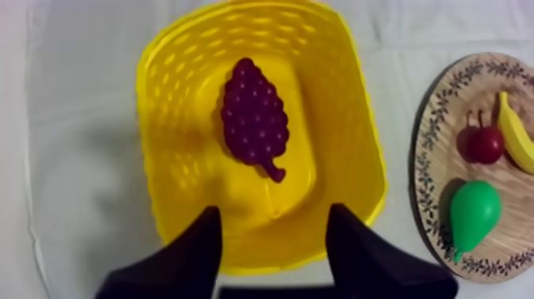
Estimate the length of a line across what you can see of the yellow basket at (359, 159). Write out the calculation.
Physical span ≈ 19.1 cm
Edges: (144, 161), (371, 109)
Span in pixels = √((371 − 144)² + (161 − 109)²) = 233 px
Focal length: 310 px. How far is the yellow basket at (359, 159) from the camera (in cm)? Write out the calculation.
Depth = focal length × physical span / span in pixels = 310 × 19.1 / 233 = 25.4 cm
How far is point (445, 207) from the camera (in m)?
0.331
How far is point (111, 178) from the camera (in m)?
0.356
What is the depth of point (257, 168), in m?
0.348
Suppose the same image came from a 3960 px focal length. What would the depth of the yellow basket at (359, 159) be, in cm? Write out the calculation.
Depth = focal length × physical span / span in pixels = 3960 × 19.1 / 233 = 324.6 cm
